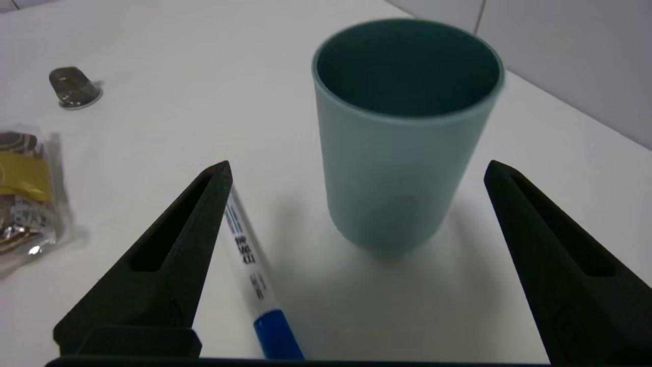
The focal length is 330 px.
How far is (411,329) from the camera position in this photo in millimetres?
170

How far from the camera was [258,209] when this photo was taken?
0.726ft

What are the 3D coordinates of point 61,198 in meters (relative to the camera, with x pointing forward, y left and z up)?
(0.232, 0.190, -0.009)

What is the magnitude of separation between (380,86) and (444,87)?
0.034 meters

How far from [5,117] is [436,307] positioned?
38.9 cm

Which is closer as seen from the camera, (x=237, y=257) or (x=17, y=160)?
(x=237, y=257)

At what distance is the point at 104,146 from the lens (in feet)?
0.871

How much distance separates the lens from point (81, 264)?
19.8 cm

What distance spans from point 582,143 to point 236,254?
0.872 feet

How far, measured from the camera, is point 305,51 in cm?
35.0

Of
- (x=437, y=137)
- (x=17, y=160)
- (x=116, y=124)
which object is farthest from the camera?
(x=116, y=124)

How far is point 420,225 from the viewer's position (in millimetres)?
183

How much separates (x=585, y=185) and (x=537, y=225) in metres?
0.184

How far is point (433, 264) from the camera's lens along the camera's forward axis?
193 mm

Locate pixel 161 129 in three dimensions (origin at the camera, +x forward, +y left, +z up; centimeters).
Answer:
(27.6, 14.0, 4.7)

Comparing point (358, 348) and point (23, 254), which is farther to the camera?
point (23, 254)

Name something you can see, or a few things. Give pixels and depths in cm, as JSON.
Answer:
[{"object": "cup", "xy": [405, 127], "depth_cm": 11.8}]

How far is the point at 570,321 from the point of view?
72 millimetres
